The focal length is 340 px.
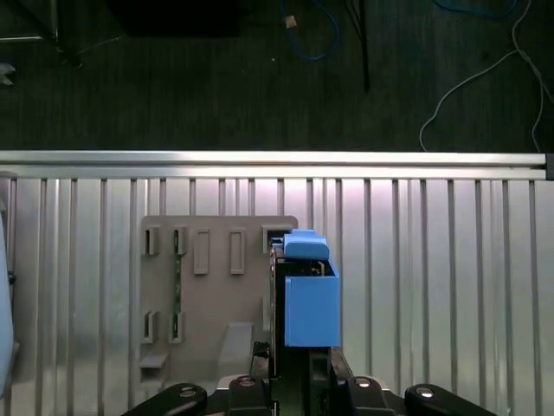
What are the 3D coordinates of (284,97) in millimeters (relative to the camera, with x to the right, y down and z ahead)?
(26, -434, 1295)

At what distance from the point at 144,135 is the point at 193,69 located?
1.016ft

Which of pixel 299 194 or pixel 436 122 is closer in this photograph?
pixel 299 194

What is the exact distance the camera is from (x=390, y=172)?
1.551ft

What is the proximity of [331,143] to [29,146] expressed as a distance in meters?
1.12

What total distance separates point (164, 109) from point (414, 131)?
3.132 feet

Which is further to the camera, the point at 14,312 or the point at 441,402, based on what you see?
the point at 14,312

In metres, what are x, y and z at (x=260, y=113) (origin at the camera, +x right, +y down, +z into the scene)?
(-0.065, -0.370, 1.289)

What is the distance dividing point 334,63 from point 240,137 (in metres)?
0.46

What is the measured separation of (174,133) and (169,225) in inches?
36.01

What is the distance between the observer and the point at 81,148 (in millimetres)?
1262

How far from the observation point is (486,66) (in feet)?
4.42

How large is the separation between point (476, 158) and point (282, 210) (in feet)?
0.93

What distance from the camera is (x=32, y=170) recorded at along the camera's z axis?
1.480 ft

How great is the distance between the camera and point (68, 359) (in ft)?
1.46

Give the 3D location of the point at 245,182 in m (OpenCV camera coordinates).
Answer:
(-0.043, -0.040, 0.463)

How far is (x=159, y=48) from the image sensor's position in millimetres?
1283

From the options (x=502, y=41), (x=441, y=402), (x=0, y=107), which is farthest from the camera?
(x=502, y=41)

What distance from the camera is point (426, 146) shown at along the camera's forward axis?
52.08 inches

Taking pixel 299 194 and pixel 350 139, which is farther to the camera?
pixel 350 139

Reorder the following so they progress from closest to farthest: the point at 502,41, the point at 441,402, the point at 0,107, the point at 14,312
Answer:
1. the point at 441,402
2. the point at 14,312
3. the point at 0,107
4. the point at 502,41

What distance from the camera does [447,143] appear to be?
132.8cm

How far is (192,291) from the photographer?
17.63 inches
